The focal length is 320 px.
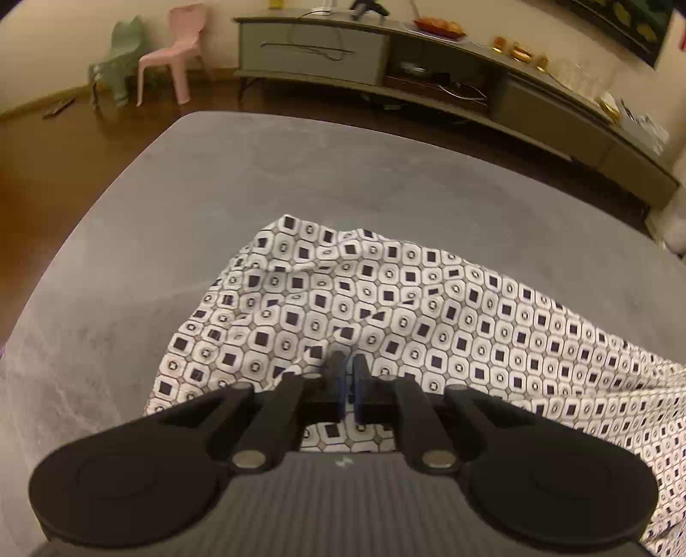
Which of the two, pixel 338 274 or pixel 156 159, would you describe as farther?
pixel 156 159

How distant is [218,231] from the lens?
0.661ft

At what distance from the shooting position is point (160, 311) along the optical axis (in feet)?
0.534

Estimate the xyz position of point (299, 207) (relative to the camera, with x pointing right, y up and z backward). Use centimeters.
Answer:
(-3.4, 6.4, -22.3)

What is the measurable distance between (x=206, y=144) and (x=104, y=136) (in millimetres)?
1464

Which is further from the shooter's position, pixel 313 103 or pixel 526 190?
pixel 313 103

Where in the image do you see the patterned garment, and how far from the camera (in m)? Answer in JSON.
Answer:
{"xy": [386, 300], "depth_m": 0.175}

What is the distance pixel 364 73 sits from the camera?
1.068 m

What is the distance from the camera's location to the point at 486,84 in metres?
1.120

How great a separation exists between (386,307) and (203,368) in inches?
3.97

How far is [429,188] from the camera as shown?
25.8cm

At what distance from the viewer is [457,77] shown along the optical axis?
1.147m

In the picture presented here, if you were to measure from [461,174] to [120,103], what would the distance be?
189.9 cm

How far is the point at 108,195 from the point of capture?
0.695ft

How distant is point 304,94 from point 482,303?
1550mm

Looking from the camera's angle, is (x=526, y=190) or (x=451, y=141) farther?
(x=451, y=141)

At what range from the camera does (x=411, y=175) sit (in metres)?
0.266

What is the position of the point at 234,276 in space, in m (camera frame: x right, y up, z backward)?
(-0.062, 0.011, -0.170)
